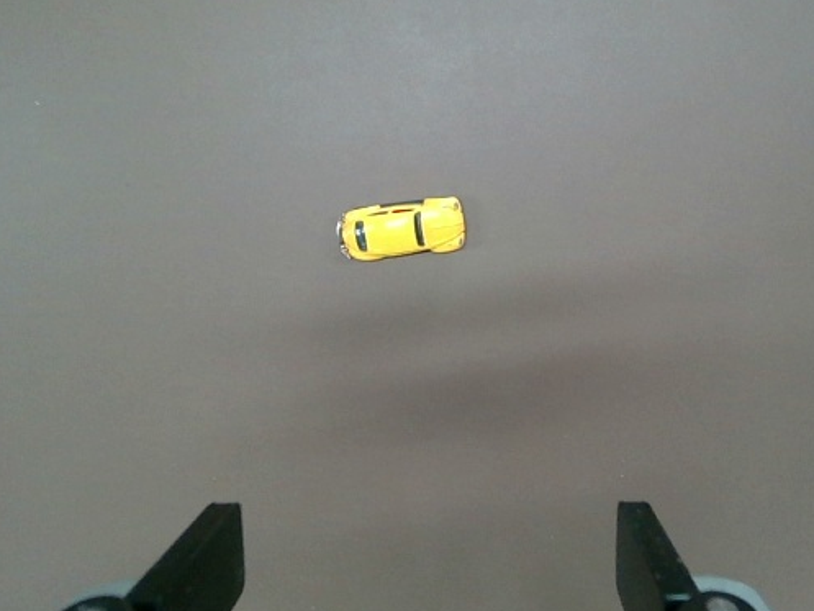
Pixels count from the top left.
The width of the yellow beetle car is 5 centimeters.
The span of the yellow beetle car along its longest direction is 11 centimeters.
